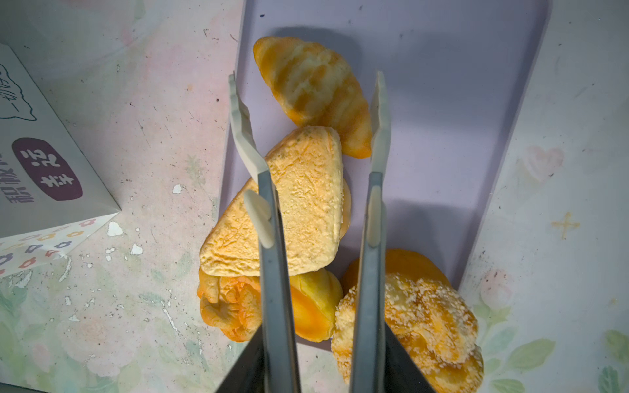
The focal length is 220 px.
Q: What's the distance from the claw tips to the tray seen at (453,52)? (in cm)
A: Approx. 25.5 centimetres.
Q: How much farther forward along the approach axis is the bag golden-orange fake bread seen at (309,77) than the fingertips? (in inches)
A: Approx. 5.8 inches.
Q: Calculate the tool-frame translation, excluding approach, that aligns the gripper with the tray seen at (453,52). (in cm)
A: 13.0 centimetres to the right and 11.5 centimetres up.
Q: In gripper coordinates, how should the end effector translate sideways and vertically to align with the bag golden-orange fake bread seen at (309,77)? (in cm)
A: 0.6 centimetres to the left and 9.4 centimetres up.
